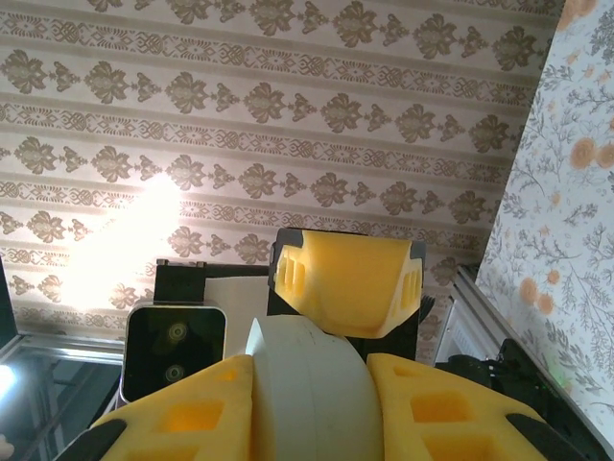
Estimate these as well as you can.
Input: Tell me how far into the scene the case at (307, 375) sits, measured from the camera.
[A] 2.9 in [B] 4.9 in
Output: A
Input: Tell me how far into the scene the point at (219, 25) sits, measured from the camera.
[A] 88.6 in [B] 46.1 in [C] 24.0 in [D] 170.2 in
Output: C
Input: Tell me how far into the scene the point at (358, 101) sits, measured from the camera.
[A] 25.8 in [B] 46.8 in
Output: A
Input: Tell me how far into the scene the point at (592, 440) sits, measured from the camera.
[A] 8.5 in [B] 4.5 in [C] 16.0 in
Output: C
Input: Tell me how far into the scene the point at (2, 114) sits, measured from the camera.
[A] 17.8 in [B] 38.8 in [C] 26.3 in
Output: C
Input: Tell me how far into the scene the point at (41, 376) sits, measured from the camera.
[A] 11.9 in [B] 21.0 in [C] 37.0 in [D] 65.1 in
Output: C
